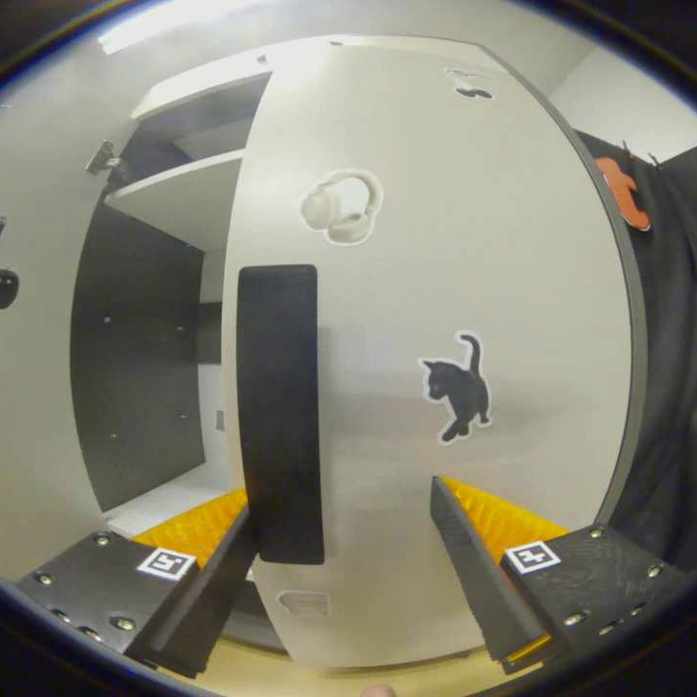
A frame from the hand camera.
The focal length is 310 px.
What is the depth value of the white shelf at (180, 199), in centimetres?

28.9 cm.

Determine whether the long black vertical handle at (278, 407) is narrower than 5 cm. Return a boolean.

True

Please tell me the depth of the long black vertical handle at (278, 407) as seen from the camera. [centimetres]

11.3 cm.

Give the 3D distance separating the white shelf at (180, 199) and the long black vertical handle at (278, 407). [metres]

0.342 m.

